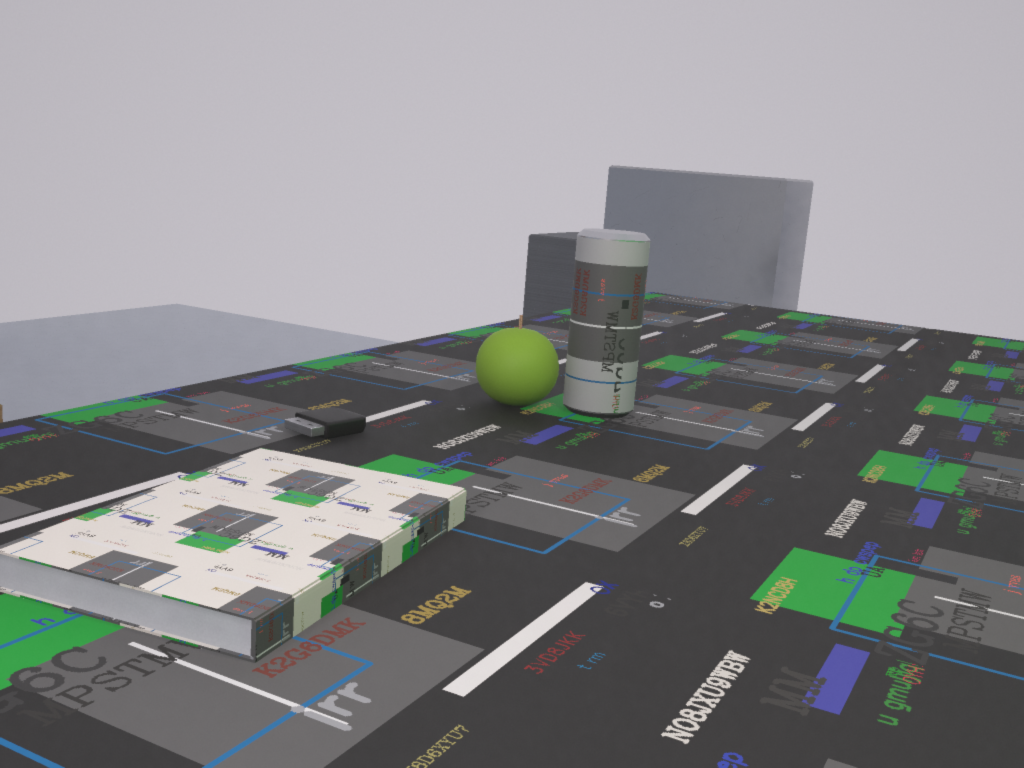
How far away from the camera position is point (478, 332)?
3.659 ft

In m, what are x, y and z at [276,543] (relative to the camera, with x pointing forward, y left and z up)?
(0.443, 0.098, -0.066)

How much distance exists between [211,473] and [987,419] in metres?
0.64

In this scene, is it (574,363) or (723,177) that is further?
(723,177)

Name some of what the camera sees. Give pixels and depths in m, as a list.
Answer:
- book (234, 550): 0.432 m
- plug (327, 422): 0.665 m

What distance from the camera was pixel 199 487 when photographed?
19.91 inches

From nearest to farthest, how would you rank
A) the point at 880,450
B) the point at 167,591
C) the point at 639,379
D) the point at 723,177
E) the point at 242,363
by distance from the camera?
the point at 167,591
the point at 880,450
the point at 639,379
the point at 723,177
the point at 242,363

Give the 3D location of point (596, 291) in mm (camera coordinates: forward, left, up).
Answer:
(757, -60, 66)

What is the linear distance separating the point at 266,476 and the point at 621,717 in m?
0.24

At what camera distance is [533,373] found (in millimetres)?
768

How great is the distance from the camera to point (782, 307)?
1.93 meters

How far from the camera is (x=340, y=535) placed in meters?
0.46

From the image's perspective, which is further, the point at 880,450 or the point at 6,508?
the point at 880,450

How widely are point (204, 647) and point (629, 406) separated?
1.488 ft

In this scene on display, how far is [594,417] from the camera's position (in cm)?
77.8

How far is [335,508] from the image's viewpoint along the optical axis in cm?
49.1

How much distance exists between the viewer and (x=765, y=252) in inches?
72.86

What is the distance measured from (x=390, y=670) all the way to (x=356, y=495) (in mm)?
146
